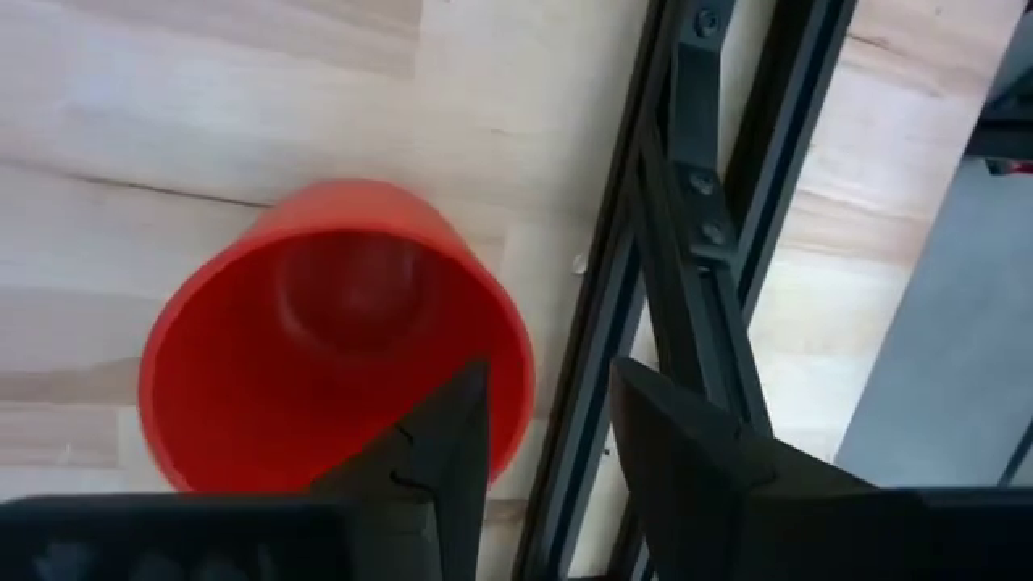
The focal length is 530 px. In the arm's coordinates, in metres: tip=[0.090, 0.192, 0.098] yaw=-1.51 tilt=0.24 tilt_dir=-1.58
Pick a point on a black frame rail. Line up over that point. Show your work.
Black frame rail: pixel (678, 276)
Spot straight below the gripper: (539, 340)
Error right in the picture ≈ 0.052 m
Error up in the picture ≈ 0.002 m
Picture right, in the arm's axes = (cos(yaw), sin(yaw)) = (cos(-1.51), sin(-1.51)) = (0.061, -0.998)
Picture up, in the arm's axes = (-sin(yaw), cos(yaw)) = (0.998, 0.061)
Move = error right · picture right + error up · picture up = 0.052 · (0.061, -0.998) + 0.002 · (0.998, 0.061) = (0.005, -0.052) m
New position = tip + move = (0.090, 0.192) + (0.005, -0.052) = (0.095, 0.140) m
Length of the move = √(0.005² + (-0.052)²) = 0.052 m
Already lined up (within 0.02 m)? 0.052 ≥ 0.02, so no
